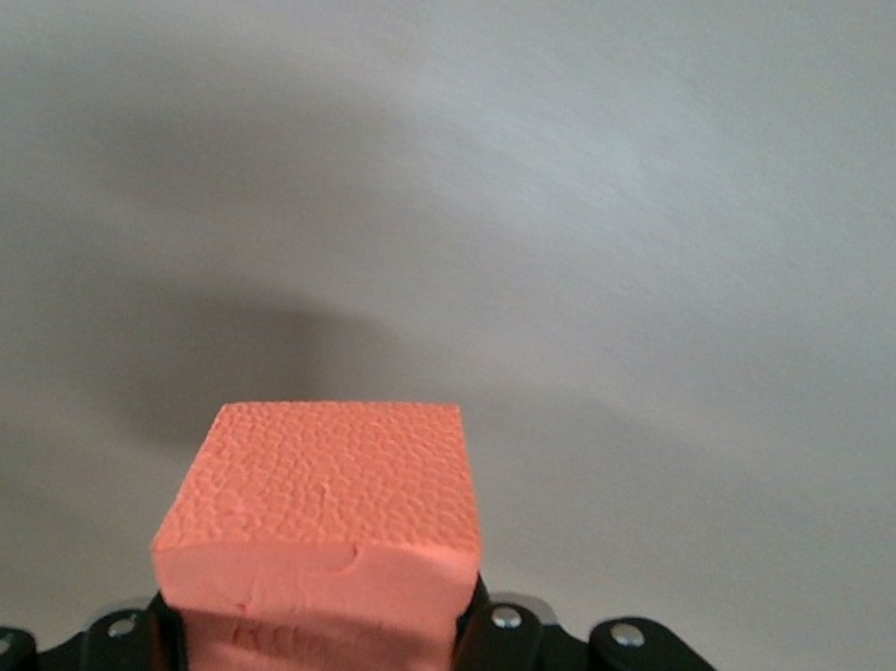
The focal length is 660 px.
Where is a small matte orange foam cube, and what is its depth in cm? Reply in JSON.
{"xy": [315, 547], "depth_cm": 11.1}
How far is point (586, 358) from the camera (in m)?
0.255
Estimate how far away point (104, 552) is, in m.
0.287
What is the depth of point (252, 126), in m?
0.235
